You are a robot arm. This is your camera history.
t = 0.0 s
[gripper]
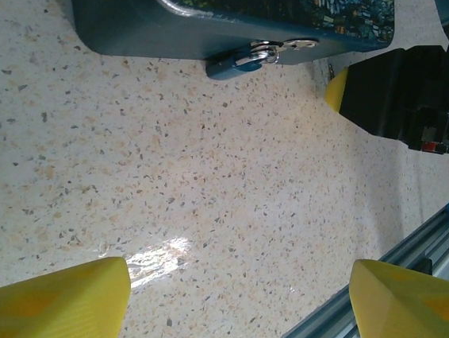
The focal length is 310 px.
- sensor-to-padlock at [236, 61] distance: 17.0 centimeters
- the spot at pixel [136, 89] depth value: 16.3 centimeters
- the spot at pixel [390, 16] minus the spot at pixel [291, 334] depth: -7.8 centimeters
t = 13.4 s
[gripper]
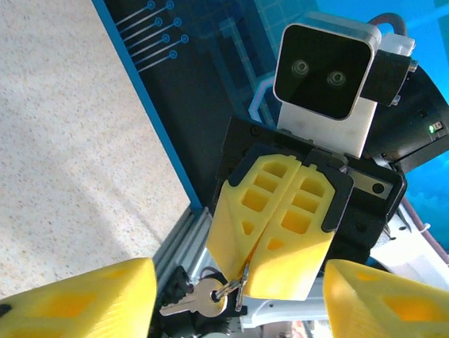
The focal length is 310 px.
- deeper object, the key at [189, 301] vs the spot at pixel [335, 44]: the key at [189, 301]
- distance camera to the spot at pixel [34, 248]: 36.1 centimeters
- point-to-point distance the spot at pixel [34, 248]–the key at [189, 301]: 23.0 centimeters
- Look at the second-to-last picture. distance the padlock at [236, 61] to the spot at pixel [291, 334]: 22.6 centimeters
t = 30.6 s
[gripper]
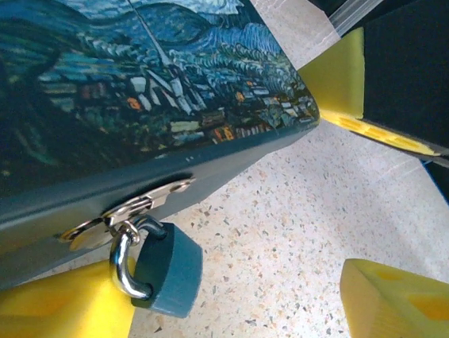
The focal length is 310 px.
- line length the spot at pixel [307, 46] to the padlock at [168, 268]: 43.0 centimeters
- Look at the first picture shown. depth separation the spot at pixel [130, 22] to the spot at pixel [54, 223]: 3.3 centimeters
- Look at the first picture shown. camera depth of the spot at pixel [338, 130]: 29.2 centimeters
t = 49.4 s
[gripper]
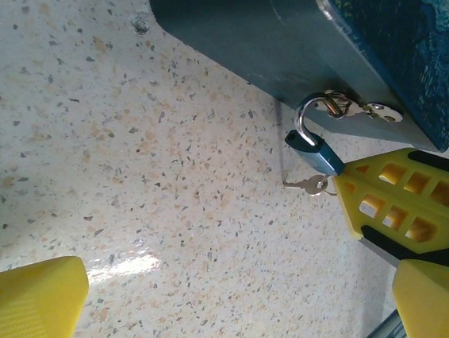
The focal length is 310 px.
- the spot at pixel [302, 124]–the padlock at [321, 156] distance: 2.0 centimeters
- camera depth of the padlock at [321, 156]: 14.7 centimeters
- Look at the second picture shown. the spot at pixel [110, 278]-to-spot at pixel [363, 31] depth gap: 5.8 centimeters
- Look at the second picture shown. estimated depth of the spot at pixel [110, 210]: 49.1 centimeters
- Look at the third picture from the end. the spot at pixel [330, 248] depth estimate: 17.5 centimeters
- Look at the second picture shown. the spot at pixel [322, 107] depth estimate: 15.5 centimeters
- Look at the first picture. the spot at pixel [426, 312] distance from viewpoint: 6.1 centimeters
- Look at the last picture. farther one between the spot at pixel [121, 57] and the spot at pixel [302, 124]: the spot at pixel [302, 124]
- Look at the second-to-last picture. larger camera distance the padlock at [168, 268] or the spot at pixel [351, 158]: the spot at pixel [351, 158]
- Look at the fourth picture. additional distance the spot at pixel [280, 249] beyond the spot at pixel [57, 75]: 11.3 centimeters
